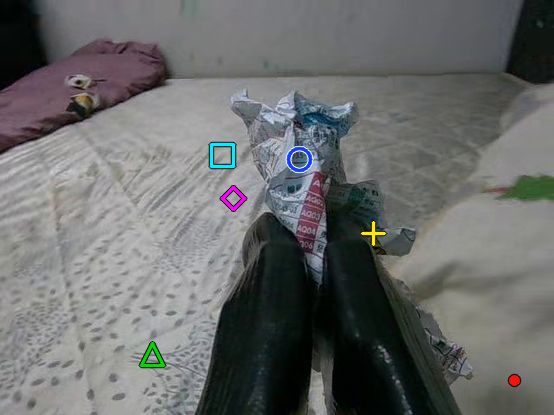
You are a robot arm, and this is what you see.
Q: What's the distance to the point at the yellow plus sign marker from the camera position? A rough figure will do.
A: 4 inches
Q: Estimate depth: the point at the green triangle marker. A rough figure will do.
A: 11 inches
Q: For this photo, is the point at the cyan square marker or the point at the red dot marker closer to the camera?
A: the point at the red dot marker
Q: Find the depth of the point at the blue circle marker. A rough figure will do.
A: 3 inches
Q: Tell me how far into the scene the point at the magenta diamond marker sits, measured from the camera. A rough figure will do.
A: 20 inches
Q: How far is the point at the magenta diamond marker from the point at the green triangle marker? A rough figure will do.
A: 10 inches
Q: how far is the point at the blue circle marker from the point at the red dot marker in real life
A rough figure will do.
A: 6 inches
